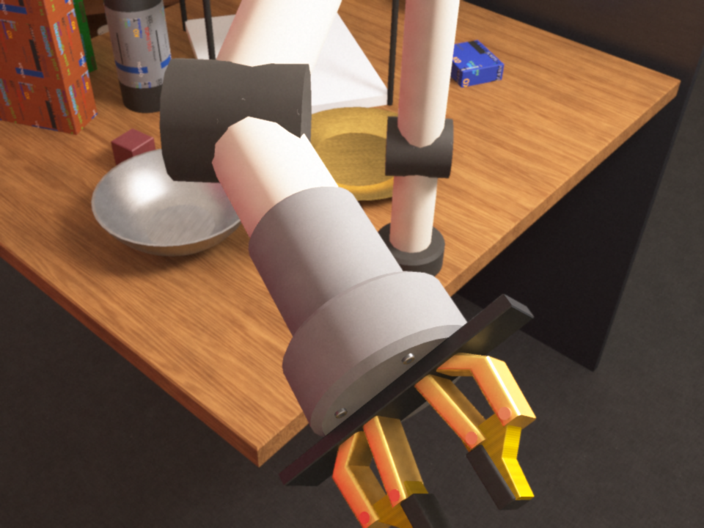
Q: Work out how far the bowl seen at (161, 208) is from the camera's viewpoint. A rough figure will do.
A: 0.98 m.
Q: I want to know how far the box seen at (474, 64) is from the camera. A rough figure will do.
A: 1.21 m.
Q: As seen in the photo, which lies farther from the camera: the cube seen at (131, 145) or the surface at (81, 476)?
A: The surface at (81, 476).
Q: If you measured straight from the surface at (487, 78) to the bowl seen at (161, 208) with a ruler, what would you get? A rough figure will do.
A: 0.54 m.
